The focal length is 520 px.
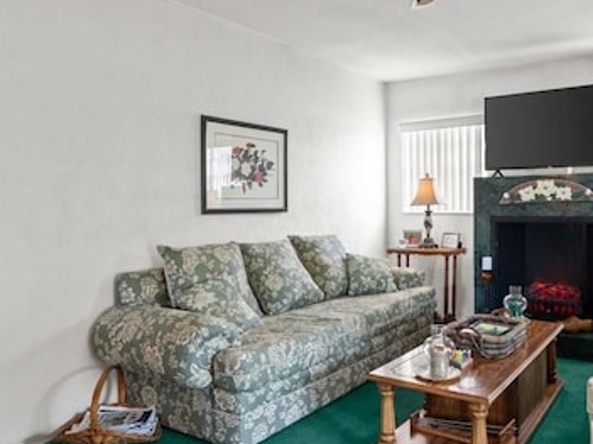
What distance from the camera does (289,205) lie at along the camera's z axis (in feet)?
14.9

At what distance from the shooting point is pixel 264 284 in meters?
3.70

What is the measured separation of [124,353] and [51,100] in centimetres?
140

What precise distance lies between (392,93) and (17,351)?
13.9ft

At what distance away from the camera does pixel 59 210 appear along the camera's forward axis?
303 cm

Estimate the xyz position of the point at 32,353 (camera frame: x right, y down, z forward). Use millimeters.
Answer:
(-1323, 669, 2932)

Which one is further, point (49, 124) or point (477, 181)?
point (477, 181)

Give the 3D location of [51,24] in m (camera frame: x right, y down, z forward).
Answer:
(-1.28, -1.06, 2.97)

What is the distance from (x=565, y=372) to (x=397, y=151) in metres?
2.90

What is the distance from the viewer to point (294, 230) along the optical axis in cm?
458

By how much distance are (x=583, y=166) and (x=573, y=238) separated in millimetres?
645

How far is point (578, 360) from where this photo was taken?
383 centimetres

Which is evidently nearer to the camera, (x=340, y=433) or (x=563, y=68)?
(x=340, y=433)

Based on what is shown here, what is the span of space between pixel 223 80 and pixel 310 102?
1018 millimetres

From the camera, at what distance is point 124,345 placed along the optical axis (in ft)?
9.68

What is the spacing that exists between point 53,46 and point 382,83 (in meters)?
3.53

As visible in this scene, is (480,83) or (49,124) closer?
(49,124)

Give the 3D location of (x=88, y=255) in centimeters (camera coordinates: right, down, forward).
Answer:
(-114, 18, 315)

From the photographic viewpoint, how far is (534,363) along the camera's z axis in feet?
9.42

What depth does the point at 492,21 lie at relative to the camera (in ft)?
11.9

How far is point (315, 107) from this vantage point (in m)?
4.75

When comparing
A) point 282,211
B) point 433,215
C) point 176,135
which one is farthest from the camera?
point 433,215

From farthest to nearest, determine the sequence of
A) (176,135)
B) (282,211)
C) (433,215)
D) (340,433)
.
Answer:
1. (433,215)
2. (282,211)
3. (176,135)
4. (340,433)
